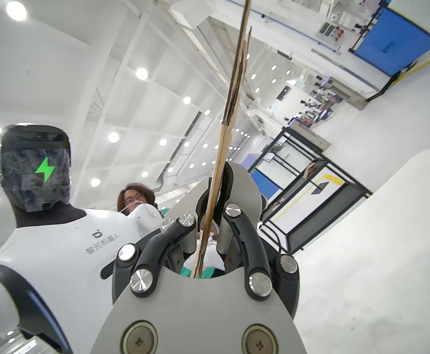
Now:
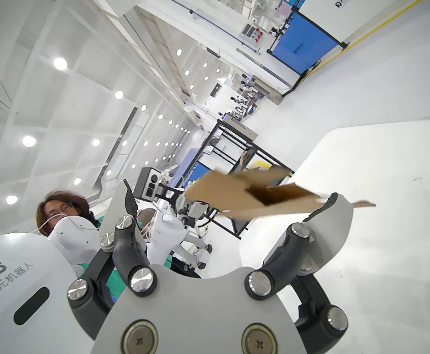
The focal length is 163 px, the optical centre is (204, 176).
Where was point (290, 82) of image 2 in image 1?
[377, 84]
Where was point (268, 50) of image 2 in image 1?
[350, 49]
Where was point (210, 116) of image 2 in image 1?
[274, 121]
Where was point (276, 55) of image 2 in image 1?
[361, 54]
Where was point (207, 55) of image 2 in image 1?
[277, 58]
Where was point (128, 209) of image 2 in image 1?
moved
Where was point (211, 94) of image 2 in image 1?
[278, 97]
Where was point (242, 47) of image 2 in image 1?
[318, 47]
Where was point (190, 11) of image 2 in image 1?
[262, 15]
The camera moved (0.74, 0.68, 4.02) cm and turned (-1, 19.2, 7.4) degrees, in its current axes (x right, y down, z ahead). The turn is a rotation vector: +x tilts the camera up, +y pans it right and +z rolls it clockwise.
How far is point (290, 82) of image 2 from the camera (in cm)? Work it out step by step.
Same point in image 1: (377, 84)
Lens distortion: too large to triangulate
Depth by eye ~ 345.0 cm
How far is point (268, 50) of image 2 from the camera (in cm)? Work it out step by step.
Same point in image 1: (350, 49)
Lens distortion: too large to triangulate
Depth by eye ~ 332.4 cm
